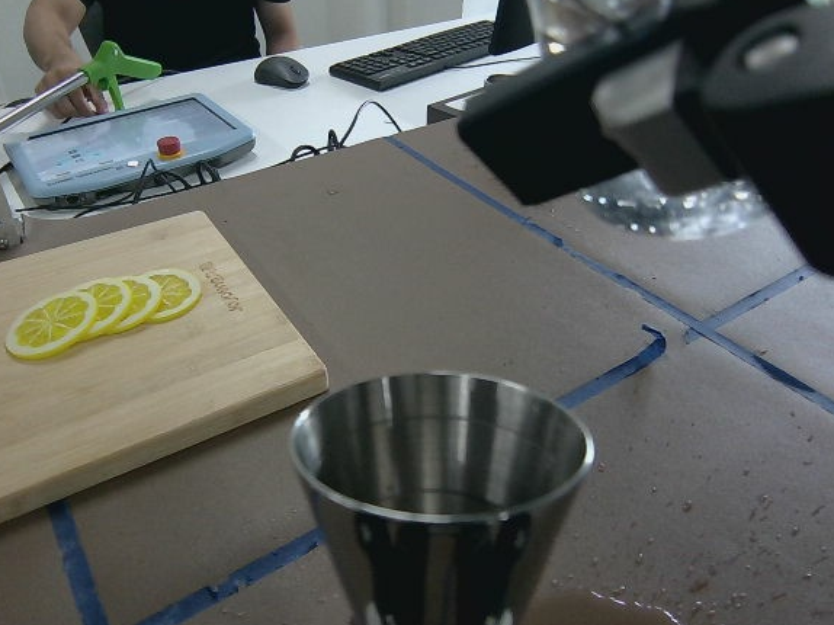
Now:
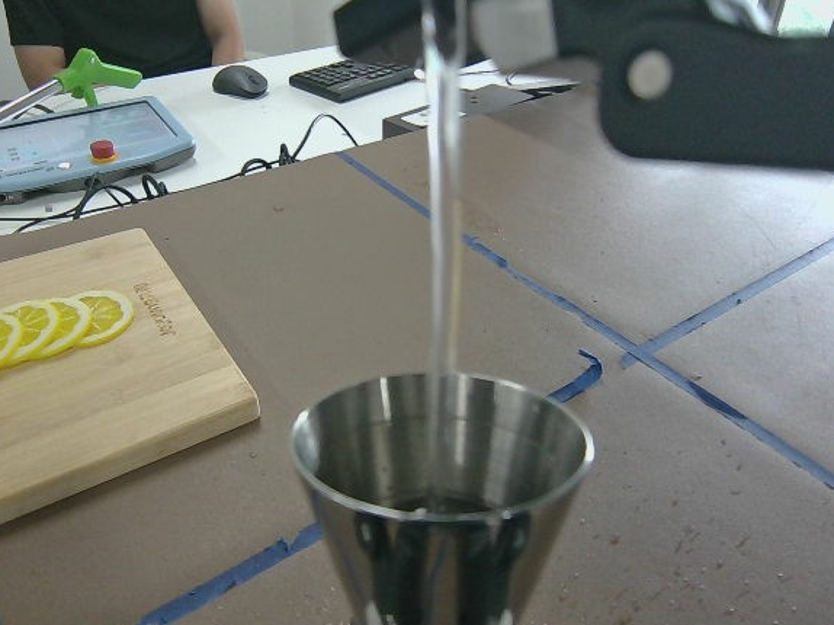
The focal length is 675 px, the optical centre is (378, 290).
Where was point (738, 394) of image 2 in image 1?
[806, 368]
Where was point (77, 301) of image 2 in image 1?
[147, 279]
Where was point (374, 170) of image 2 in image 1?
[424, 154]
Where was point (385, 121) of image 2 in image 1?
[430, 107]
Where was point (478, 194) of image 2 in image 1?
hidden
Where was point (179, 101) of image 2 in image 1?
[222, 92]
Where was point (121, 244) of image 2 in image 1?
[183, 226]
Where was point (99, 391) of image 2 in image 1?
[174, 364]
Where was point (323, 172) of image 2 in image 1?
[372, 156]
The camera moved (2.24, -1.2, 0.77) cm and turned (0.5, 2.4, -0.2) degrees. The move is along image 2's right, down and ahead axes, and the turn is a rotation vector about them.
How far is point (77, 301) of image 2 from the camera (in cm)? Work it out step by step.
Same point in image 1: (147, 279)
Lens distortion: small
Without the rotation = (147, 279) rotated by (-0.5, -2.4, 0.2) degrees = (115, 284)
Disparity in x = 115 - 77 = 38 px
Pixels from centre = 115 - 378 = -263 px
Depth = (focal length * move right - pixels from centre * move ahead) / disparity = (675 * 2.24 - (-263) * 0.77) / 38 = (1512 - (-202.51)) / 38 = 1714.51 / 38 = 45.1 cm
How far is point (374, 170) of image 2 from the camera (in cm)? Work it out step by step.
Same point in image 1: (424, 154)
Lens distortion: small
Without the rotation = (424, 154) rotated by (-0.5, -2.4, 0.2) degrees = (396, 160)
Disparity in x = 396 - 374 = 22 px
Pixels from centre = 396 - 378 = 18 px
Depth = (focal length * move right - pixels from centre * move ahead) / disparity = (675 * 2.24 - 18 * 0.77) / 22 = (1512 - 13.86) / 22 = 1498.14 / 22 = 68.1 cm
